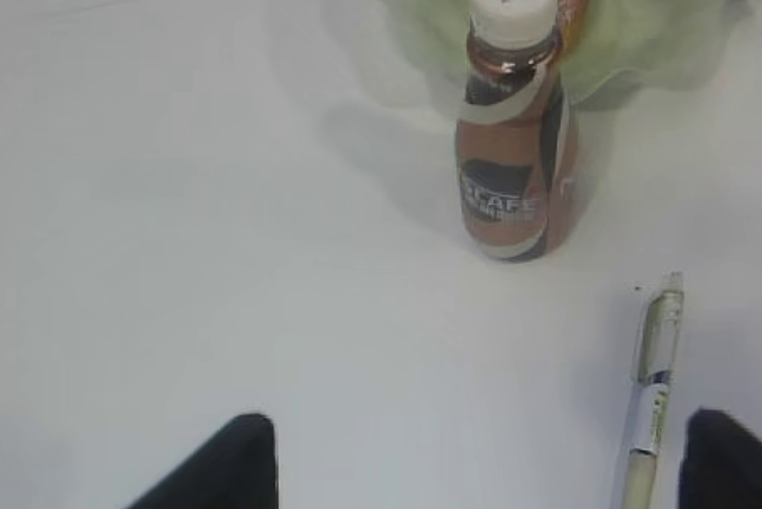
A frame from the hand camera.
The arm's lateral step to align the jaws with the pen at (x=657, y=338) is 0.089 metres right.
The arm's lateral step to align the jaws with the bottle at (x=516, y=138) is 0.018 metres right.
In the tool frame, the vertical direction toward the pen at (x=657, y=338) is down.
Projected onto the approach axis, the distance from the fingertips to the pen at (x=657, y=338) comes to 0.251 metres.
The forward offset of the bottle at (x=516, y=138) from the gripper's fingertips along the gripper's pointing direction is 0.234 metres.
